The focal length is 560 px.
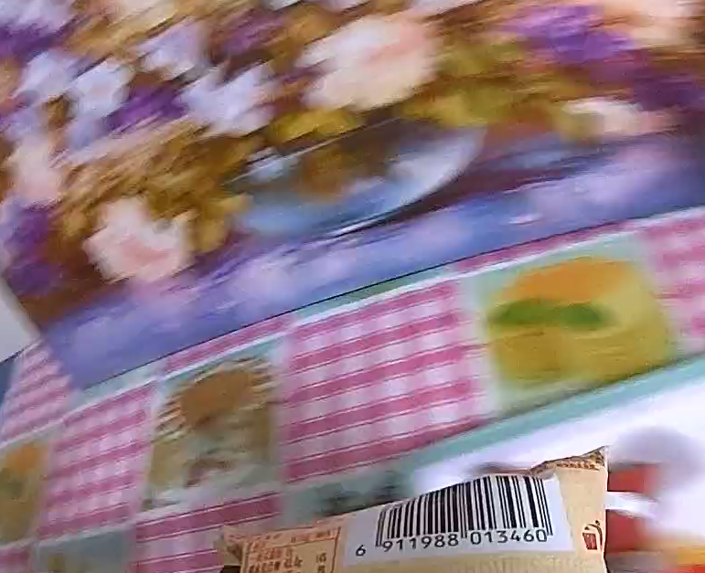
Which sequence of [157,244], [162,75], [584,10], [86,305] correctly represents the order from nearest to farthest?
1. [584,10]
2. [162,75]
3. [157,244]
4. [86,305]

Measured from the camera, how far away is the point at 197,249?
1.275ft

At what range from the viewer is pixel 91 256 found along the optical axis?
0.40m

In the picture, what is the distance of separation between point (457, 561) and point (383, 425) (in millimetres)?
229

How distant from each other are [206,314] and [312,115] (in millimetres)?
171

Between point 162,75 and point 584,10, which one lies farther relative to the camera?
point 162,75

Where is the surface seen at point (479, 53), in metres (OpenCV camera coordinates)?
(0.069, -0.140, 0.304)

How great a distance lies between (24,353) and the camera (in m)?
0.59

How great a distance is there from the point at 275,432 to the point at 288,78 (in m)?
0.22

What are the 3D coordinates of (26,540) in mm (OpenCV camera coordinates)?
(-280, 191, 379)

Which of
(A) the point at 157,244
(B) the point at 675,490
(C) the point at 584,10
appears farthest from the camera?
(A) the point at 157,244

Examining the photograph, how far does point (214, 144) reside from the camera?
1.149ft

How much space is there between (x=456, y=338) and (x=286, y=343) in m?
0.12

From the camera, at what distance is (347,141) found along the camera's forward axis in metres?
0.34

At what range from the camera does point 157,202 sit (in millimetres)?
373

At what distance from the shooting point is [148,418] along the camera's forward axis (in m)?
0.40

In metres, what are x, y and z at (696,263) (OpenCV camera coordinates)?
(0.205, -0.024, 0.297)

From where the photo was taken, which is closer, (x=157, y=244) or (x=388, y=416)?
(x=388, y=416)

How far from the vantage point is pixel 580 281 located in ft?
1.06

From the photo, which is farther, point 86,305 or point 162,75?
point 86,305

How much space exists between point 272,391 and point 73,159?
0.22 m

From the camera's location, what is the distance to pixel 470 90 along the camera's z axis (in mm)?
316

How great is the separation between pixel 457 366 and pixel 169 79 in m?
0.25
